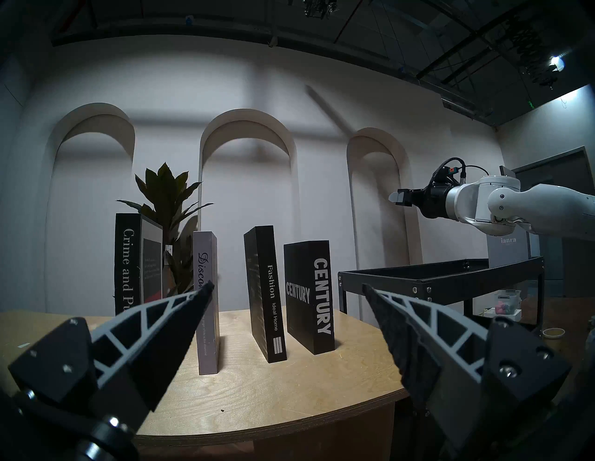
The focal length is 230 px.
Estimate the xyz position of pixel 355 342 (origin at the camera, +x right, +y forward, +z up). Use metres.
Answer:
(0.136, 0.460, -0.242)

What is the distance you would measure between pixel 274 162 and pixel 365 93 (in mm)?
1279

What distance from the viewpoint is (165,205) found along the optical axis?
1.302m

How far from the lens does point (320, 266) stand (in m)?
0.443

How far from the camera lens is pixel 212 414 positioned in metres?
0.245

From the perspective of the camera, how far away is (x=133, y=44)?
1620mm

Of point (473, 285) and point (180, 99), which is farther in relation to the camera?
point (180, 99)

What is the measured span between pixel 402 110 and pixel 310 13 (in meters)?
1.827

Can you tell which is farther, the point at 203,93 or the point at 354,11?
the point at 354,11

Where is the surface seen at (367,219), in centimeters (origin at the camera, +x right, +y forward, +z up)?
(76.9, 227.2, 9.3)

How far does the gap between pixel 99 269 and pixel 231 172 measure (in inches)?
50.87

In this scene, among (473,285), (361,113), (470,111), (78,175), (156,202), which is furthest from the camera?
(470,111)

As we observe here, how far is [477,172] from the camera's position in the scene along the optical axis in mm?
3024

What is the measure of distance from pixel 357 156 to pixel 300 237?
115.2 centimetres

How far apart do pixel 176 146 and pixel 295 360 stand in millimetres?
1749

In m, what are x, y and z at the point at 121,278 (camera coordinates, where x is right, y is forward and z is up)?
(-0.263, 0.321, -0.076)

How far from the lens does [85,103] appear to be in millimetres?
1445

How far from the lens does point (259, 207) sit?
6.429 ft

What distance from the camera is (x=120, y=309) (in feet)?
1.026

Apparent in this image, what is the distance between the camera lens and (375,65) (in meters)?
2.401

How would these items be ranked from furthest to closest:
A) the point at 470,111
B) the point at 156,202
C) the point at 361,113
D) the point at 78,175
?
the point at 470,111 → the point at 361,113 → the point at 78,175 → the point at 156,202

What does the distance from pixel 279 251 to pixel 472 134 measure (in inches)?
143.36

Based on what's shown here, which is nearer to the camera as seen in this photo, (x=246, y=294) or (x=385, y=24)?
(x=246, y=294)
